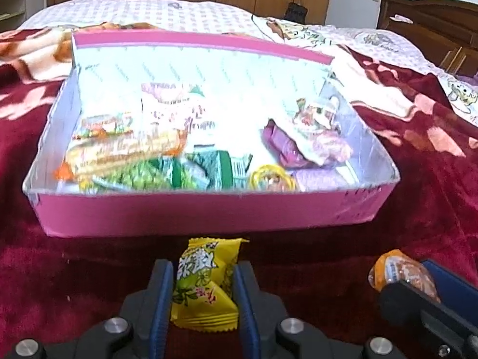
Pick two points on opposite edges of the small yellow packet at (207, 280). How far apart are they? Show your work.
Actual span ≈ 4.0 cm
Opposite edges: (203, 331), (212, 238)
Span in the image = √((212 − 203)² + (331 − 238)²) = 93 px
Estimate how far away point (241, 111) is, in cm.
32.5
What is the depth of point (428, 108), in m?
0.516
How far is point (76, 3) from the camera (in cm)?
91.2
